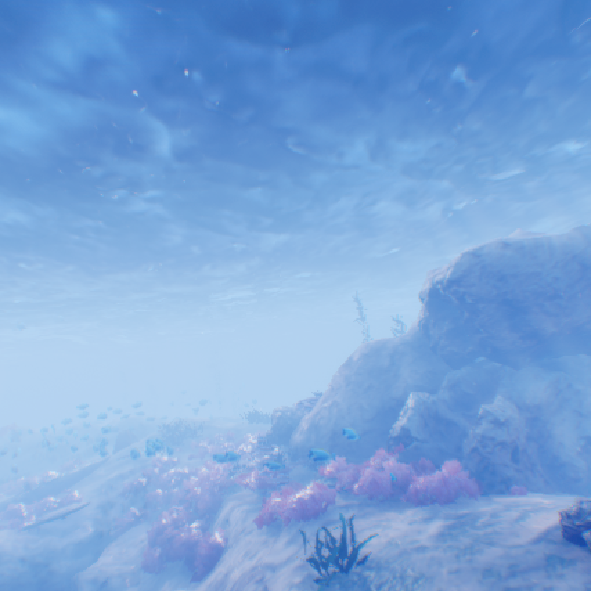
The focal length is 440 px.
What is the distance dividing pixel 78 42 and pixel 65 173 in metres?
6.01

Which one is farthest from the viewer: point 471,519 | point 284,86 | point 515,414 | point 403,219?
point 403,219

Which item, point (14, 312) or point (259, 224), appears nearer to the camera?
point (259, 224)

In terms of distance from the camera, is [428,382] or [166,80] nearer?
[166,80]

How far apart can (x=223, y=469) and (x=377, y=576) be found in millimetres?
10864

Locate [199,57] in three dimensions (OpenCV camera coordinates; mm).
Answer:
(-2203, -5244, 10520)

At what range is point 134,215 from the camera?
18.7 meters

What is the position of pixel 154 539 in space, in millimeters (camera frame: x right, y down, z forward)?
(-5075, 8760, 14540)

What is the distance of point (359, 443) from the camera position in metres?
15.4

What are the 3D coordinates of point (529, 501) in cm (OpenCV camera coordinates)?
(506, 455, 966)

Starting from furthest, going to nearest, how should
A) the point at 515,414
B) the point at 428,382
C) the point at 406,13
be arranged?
1. the point at 428,382
2. the point at 515,414
3. the point at 406,13

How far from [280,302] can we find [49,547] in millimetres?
34506

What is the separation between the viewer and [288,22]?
10028 mm

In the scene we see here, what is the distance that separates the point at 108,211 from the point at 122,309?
24.0m

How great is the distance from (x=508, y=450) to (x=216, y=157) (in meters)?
12.5

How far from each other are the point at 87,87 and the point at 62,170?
442 centimetres

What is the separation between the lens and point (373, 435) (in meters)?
15.6

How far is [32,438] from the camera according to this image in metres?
31.9

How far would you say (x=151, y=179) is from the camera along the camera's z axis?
51.9ft

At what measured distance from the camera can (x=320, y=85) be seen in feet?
40.2

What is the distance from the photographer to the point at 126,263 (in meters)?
25.5

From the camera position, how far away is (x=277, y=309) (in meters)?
53.1

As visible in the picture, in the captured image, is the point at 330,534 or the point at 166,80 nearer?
the point at 330,534
